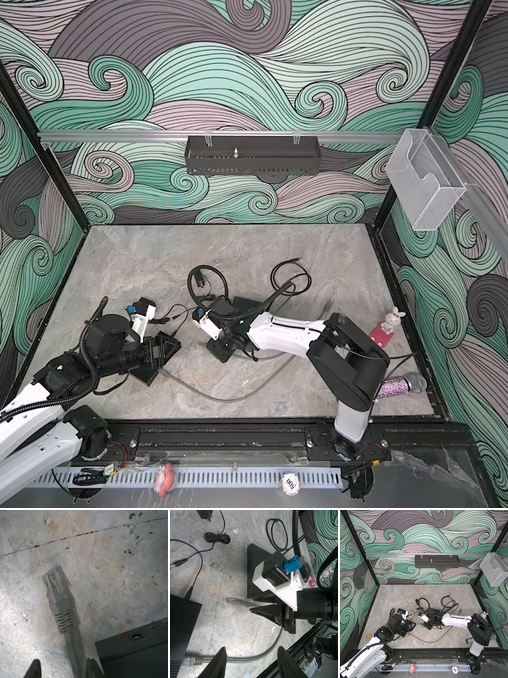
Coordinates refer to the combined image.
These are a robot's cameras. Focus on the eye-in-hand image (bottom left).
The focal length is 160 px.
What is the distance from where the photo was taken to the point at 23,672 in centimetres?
12.7

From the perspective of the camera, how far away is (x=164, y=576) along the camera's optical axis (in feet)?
0.415

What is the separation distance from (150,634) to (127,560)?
0.167 feet

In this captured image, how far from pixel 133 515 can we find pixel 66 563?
6.1 centimetres

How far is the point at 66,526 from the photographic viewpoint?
4.68 inches

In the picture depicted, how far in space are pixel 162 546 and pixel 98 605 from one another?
0.063 meters

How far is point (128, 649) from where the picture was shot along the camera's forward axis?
10.5 cm

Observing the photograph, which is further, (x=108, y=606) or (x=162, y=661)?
(x=108, y=606)

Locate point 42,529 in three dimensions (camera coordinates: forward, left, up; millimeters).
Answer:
(118, 33, 49)

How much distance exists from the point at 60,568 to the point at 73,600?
0.026 m

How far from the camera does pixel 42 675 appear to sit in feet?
0.419

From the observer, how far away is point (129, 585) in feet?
0.412

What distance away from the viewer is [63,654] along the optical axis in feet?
0.418

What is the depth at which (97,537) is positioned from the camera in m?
0.121

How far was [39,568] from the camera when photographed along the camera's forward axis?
0.120 metres

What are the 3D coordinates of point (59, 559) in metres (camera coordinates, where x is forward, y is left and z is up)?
(0.121, 0.020, 0.026)

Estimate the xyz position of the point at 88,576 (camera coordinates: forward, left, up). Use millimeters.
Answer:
(123, -3, 13)

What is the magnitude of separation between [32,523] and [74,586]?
58mm

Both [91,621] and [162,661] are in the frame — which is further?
[91,621]

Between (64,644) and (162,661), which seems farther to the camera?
(64,644)
